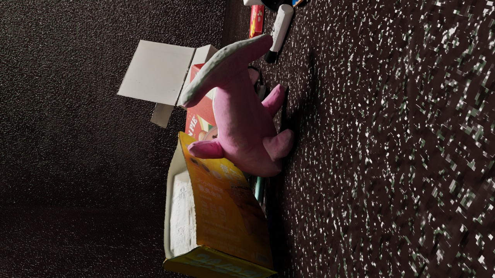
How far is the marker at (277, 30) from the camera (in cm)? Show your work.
Edges: (288, 4), (268, 63)
Actual span parallel to the image plane ≈ 11.0 cm
Span in pixels = √((288 - 268)² + (63 - 4)²) = 62 px
Focal length ≈ 350 px
Distance = focal length · actual span / span in pixels = 350 · 11.0 / 62 = 62.1 cm
